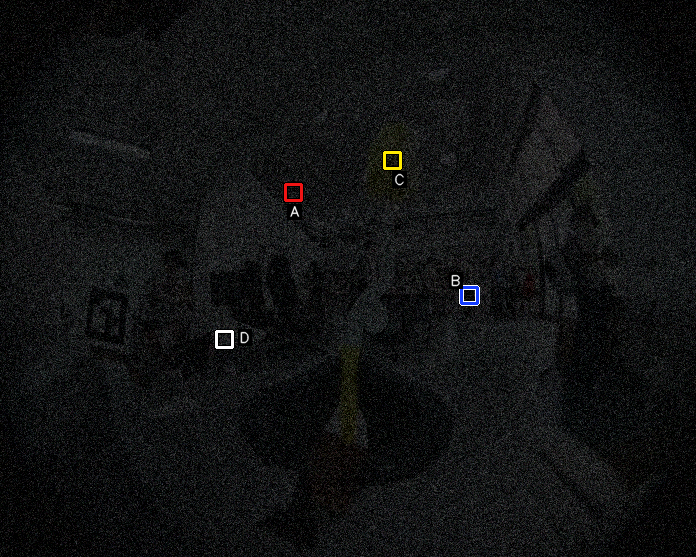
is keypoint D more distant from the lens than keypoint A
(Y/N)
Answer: N
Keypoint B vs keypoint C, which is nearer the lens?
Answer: Keypoint C
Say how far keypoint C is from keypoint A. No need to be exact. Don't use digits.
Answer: Nine hundred two centimetres
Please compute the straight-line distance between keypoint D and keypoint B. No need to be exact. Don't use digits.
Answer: Four hundred forty-three centimetres
